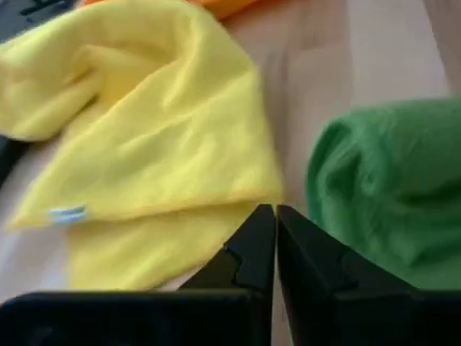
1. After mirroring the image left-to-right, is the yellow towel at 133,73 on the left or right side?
right
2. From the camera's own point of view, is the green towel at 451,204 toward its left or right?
right
